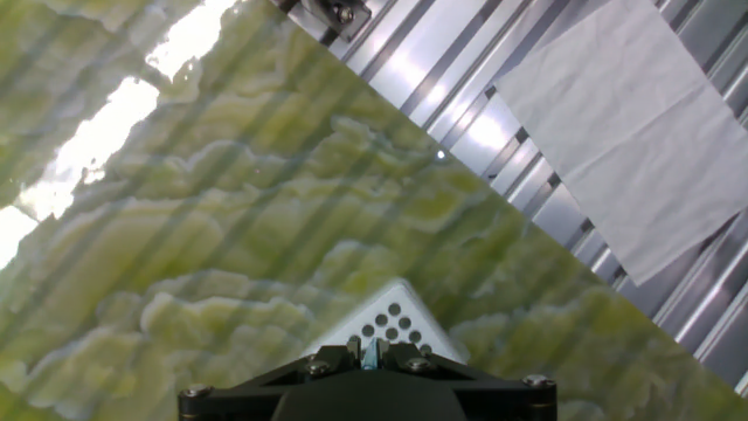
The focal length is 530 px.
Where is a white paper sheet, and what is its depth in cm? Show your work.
Position in the image: (611, 97)
Opposite edges: (565, 33), (709, 235)
Size in pixels = √((709 - 565)² + (235 - 33)²) = 248 px
Physical size ≈ 18.5 cm
Distance from the camera = focal length · physical size / size in pixels = 530 · 18.5 / 248 = 39.5 cm
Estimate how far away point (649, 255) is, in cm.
39.2
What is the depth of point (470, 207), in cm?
39.0
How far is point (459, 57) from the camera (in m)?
0.397
